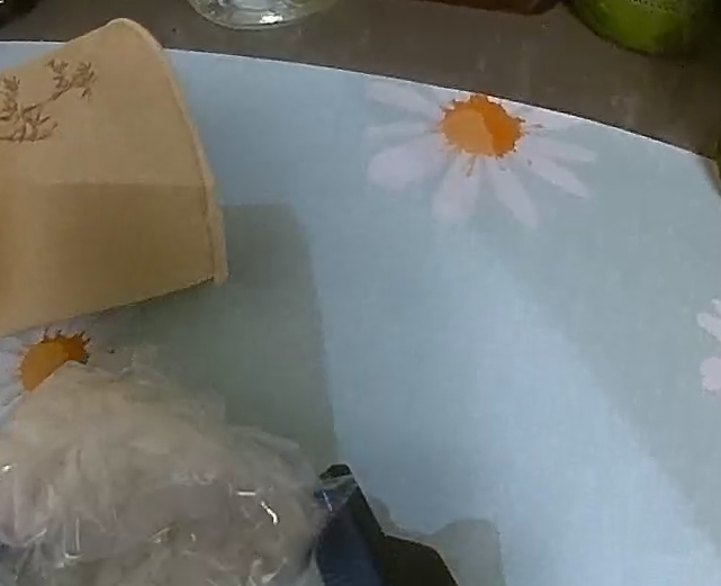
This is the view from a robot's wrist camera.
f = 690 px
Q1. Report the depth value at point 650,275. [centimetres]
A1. approximately 16.8 centimetres

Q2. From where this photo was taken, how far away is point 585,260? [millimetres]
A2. approximately 171 millimetres

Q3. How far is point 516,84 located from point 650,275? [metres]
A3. approximately 0.072 metres

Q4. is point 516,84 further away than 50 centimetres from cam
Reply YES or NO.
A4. NO

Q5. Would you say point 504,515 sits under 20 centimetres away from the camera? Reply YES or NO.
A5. YES

